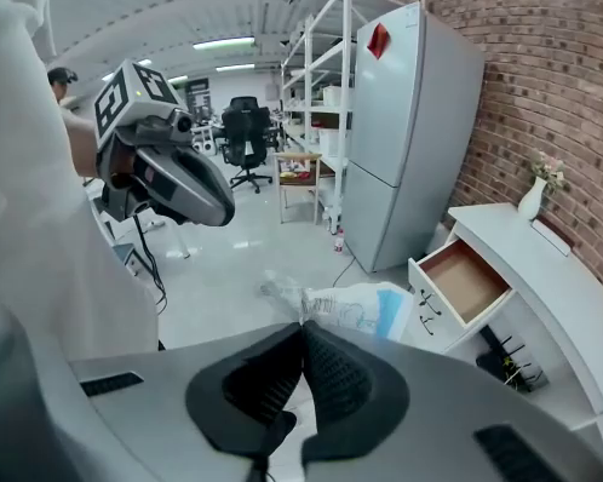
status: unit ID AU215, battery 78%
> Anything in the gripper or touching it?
It looks like the tips are pinching a clear plastic bag with blue and white printing.
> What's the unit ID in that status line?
AU215
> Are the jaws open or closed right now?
Closed, or very nearly so
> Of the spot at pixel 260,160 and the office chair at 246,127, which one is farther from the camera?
the spot at pixel 260,160
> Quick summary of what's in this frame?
An indoor workspace seen from a gripper camera, with a tall fridge, a white desk with an open drawer, a brick-pattern wall, shelving, a black office chair, and a person at left with another gripper device.
